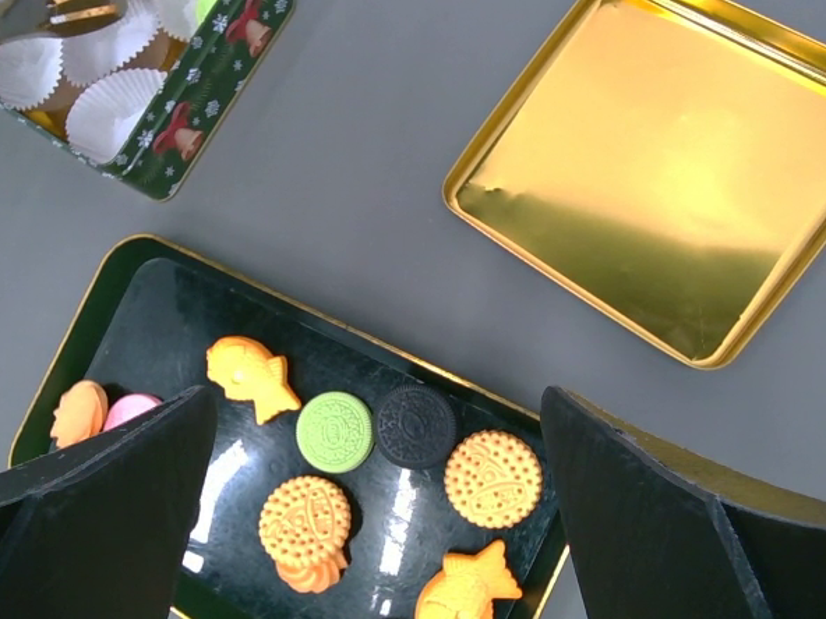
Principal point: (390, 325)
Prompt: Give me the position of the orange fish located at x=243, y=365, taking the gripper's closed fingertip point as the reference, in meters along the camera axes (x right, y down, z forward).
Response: (-0.080, 0.003, 0.161)

